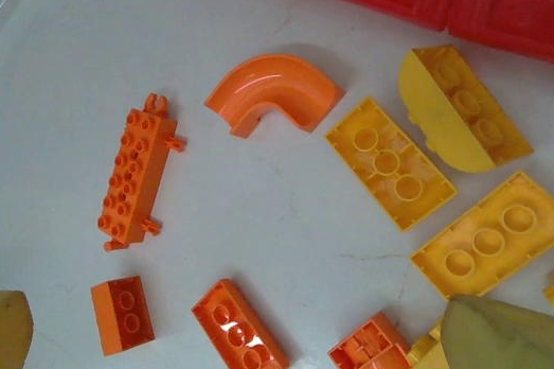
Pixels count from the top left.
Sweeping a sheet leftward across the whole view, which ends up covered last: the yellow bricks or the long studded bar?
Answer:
the long studded bar
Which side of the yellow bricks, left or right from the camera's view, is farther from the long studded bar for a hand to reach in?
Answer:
right
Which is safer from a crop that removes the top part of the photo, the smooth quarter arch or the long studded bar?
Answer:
the long studded bar
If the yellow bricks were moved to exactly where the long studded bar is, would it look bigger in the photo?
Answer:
no
